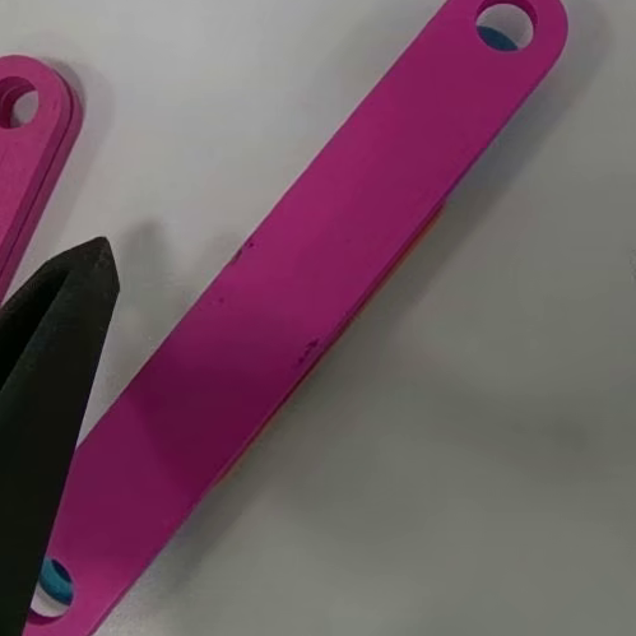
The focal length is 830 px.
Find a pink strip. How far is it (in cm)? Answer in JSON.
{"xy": [270, 314], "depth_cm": 12.7}
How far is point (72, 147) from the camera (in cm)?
14.5
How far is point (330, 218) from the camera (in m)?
0.128
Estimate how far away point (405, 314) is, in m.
0.138
